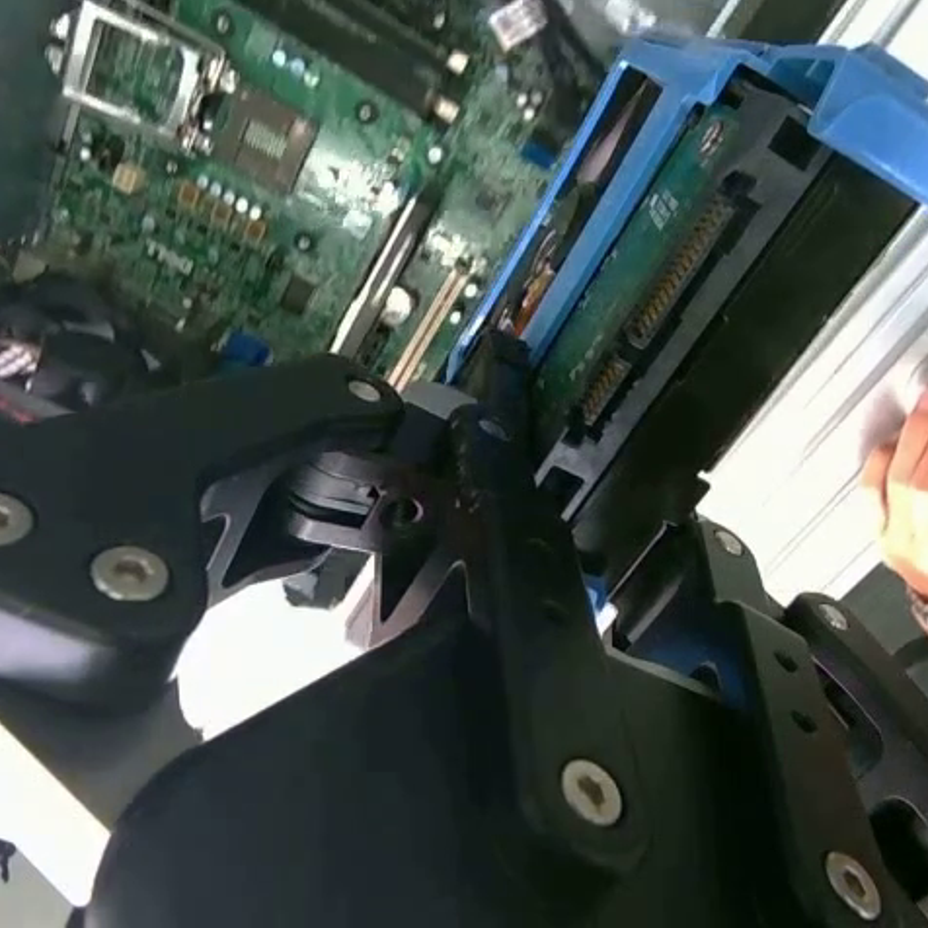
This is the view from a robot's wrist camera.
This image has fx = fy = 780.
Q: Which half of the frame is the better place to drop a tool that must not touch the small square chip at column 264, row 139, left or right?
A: right
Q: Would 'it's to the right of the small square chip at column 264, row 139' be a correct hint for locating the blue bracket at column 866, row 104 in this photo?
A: yes
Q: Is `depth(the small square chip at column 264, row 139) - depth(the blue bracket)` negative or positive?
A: positive
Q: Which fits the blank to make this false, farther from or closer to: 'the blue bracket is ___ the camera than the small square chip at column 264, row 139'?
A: farther from
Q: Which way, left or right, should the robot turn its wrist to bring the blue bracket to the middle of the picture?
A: right
